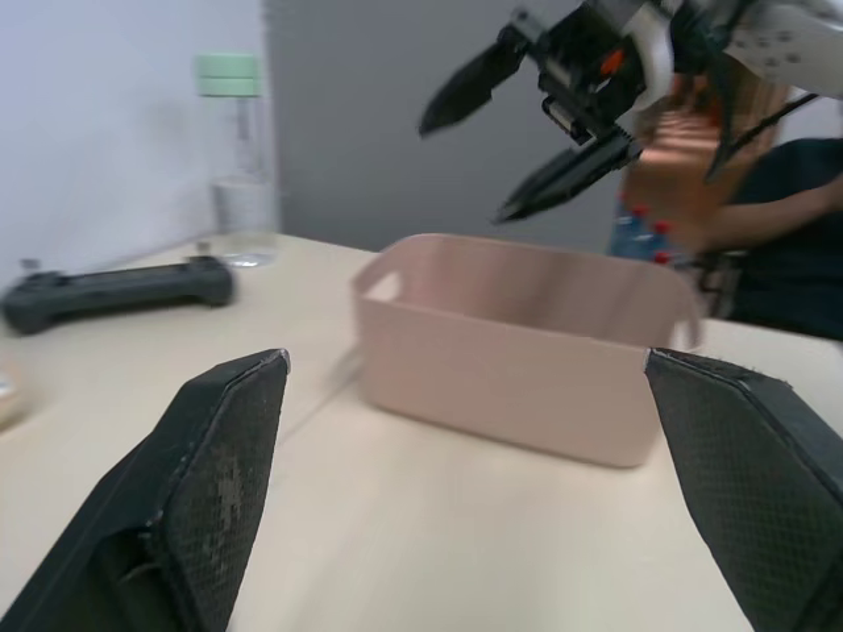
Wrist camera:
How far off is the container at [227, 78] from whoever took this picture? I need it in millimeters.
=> Approximately 577 millimeters.
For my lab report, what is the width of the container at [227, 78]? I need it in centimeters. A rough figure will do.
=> That'd be about 6 centimeters.
